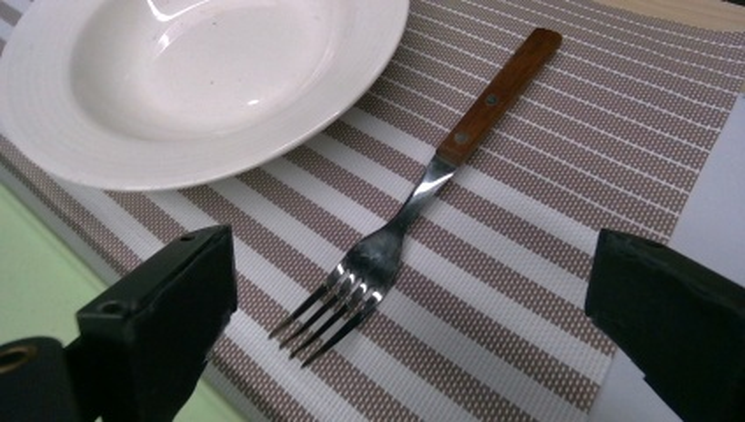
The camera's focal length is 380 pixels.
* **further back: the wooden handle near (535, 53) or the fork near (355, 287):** the wooden handle
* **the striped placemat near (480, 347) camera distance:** 0.15m
